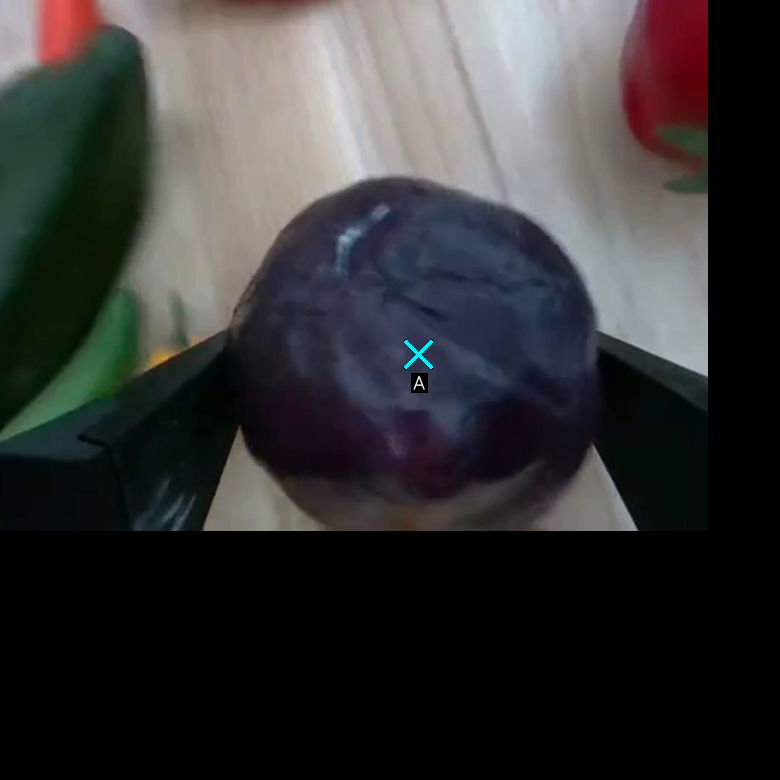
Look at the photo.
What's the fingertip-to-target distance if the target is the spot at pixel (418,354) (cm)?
4.1 cm
